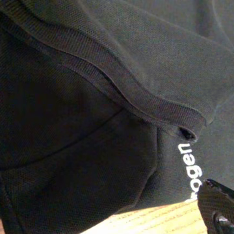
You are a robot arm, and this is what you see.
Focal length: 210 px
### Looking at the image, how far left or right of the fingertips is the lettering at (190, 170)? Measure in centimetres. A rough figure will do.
6 centimeters to the right

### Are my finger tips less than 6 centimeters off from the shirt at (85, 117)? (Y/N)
Y

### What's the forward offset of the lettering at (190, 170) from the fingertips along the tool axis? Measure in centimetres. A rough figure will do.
4 centimeters

